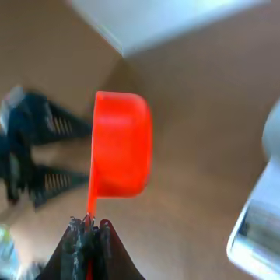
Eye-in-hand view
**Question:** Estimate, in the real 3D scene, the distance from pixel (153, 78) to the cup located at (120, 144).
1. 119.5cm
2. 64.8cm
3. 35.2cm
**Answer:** 2

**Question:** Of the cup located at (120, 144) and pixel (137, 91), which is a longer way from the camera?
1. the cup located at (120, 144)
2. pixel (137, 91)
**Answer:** 2

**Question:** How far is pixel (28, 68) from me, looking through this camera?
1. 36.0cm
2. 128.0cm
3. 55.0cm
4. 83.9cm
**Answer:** 4

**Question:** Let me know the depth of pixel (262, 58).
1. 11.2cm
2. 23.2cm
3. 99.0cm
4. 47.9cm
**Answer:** 4

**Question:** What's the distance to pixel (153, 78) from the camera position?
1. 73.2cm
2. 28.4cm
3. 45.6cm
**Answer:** 1

